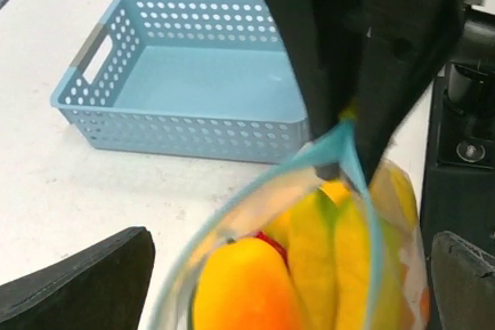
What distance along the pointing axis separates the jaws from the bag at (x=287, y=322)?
1.3 cm
